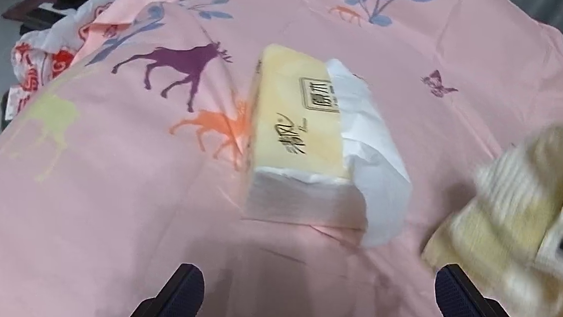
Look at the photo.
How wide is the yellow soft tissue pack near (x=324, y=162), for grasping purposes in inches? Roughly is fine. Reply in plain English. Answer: I'd say 4 inches.
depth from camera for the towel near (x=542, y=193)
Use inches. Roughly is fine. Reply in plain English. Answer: The depth is 6 inches.
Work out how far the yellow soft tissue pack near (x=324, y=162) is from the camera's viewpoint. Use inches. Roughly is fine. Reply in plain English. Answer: 6 inches or so.
